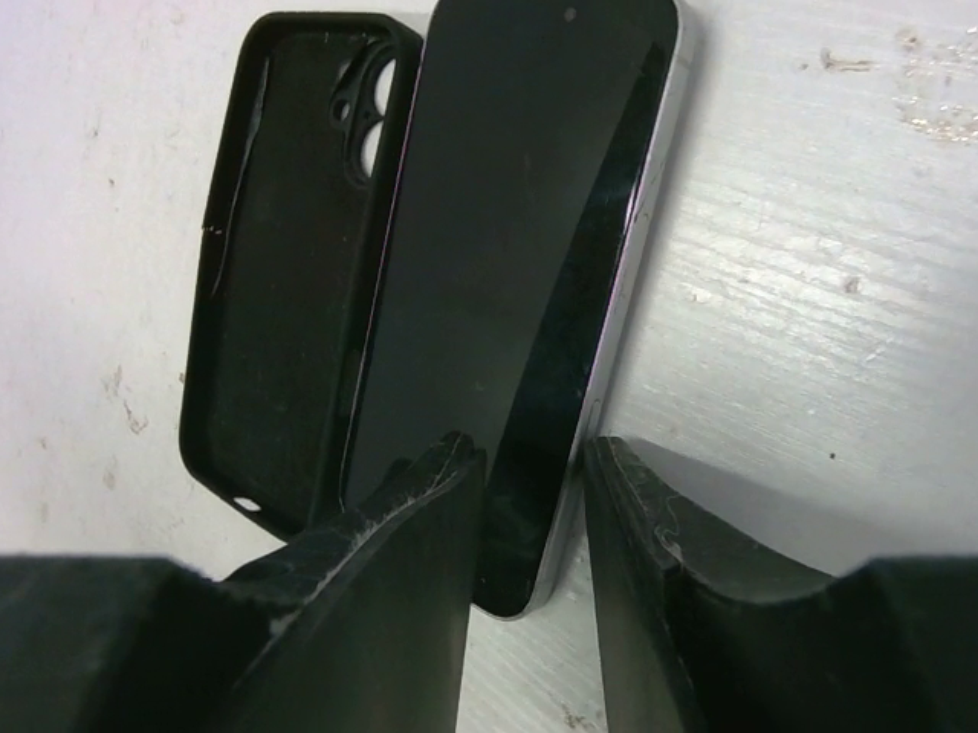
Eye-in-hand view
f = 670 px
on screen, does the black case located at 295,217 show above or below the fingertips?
The black case located at 295,217 appears above the fingertips in the image.
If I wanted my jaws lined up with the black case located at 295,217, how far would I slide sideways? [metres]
Roughly 0.073 metres to the left.
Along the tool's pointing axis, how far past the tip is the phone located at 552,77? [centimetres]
Roughly 6.4 centimetres ahead of the tips.
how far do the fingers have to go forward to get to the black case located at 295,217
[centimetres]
Close to 8.3 centimetres.
